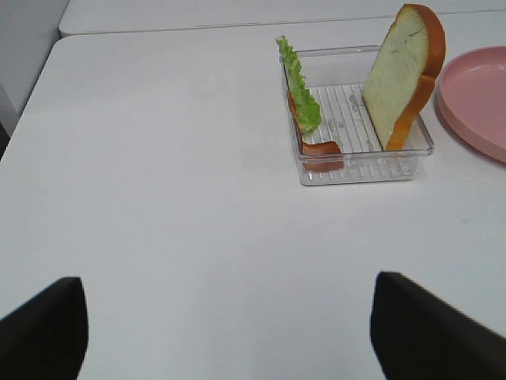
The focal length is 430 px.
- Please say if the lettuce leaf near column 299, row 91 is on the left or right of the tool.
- right
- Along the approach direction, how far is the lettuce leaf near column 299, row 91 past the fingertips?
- 38.9 centimetres
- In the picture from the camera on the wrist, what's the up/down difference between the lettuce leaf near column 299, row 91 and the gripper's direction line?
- 0.5 centimetres up
